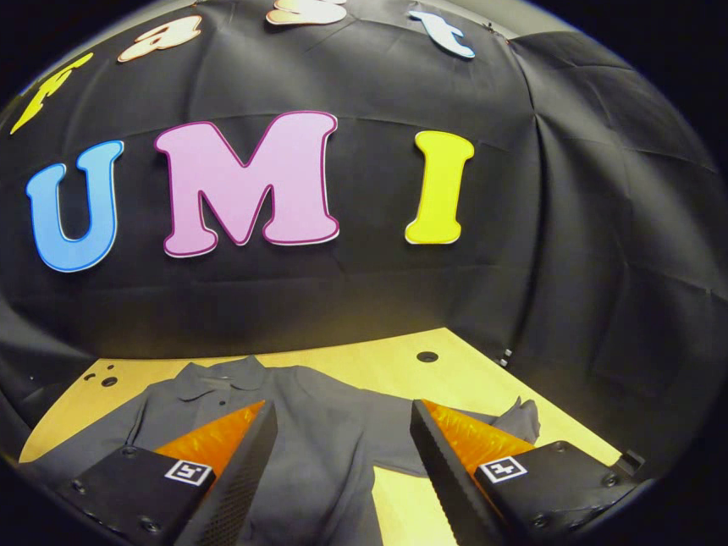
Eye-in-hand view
how about point (323, 199), is it farther than 20 cm from the camera
(yes/no)
yes
how about point (537, 240), is it farther than 42 cm from the camera
(yes/no)
yes
how about point (280, 402), is it farther than 20 cm from the camera
(yes/no)
yes
how about point (232, 304), is it farther than 90 cm from the camera
(yes/no)
no
